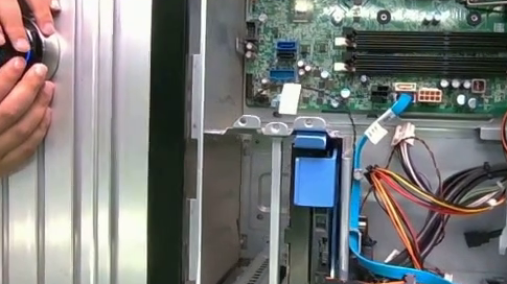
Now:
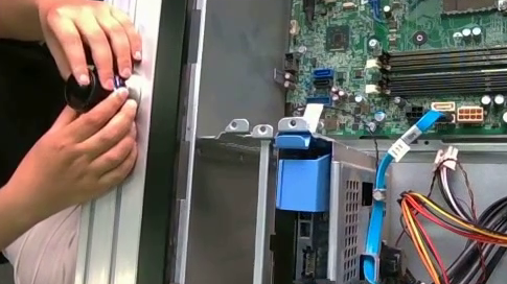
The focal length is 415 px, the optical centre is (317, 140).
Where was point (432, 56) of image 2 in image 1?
[396, 38]
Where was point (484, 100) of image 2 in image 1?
[443, 83]
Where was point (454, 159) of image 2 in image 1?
[413, 136]
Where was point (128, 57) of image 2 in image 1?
[40, 7]
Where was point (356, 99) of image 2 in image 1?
[322, 75]
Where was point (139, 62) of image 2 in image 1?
[53, 11]
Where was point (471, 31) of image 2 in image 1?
[432, 16]
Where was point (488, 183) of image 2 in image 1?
[438, 155]
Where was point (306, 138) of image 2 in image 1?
[323, 137]
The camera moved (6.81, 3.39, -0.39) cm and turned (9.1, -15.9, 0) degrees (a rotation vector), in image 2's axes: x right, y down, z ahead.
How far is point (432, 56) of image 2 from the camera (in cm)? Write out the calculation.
Same point in image 1: (396, 38)
Lens distortion: small
Corrected for the turn = (396, 38) rotated by (-9.1, 15.9, 0) degrees = (522, 100)
Disparity in x = 522 - 432 = 90 px
Pixels from centre = 522 - 317 = 205 px
Depth = (focal length * move right - pixels from centre * move ahead) / disparity = (415 * 6.81 - 205 * (-0.39)) / 90 = (2826.15 - (-79.95)) / 90 = 2906.1 / 90 = 32.3 cm
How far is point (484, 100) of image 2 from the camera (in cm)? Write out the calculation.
Same point in image 1: (443, 83)
Lens distortion: small
Corrected for the turn = (443, 83) rotated by (-9.1, 15.9, 0) degrees = (582, 146)
Disparity in x = 582 - 484 = 98 px
Pixels from centre = 582 - 317 = 265 px
Depth = (focal length * move right - pixels from centre * move ahead) / disparity = (415 * 6.81 - 265 * (-0.39)) / 98 = (2826.15 - (-103.35)) / 98 = 2929.5 / 98 = 29.9 cm
